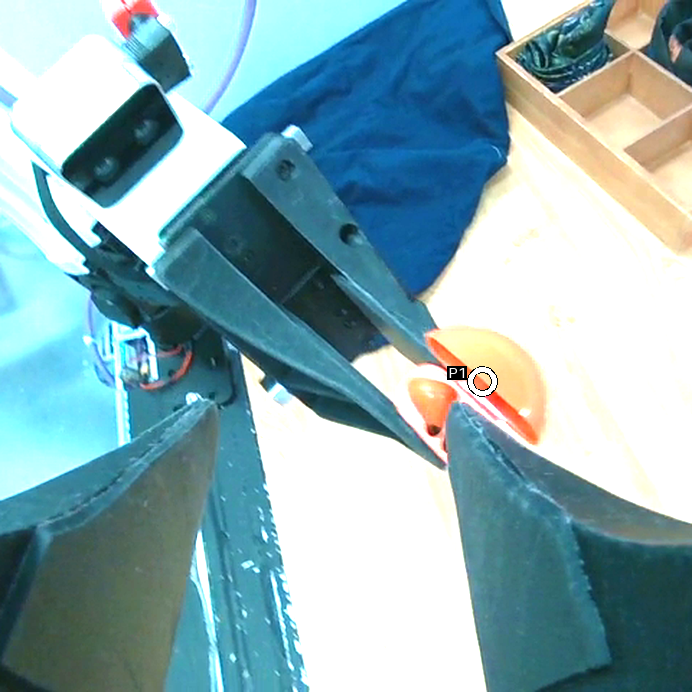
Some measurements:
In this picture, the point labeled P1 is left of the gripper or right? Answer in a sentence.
The answer is right.
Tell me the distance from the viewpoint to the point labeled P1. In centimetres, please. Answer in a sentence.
It's roughly 16.1 cm from the lens.
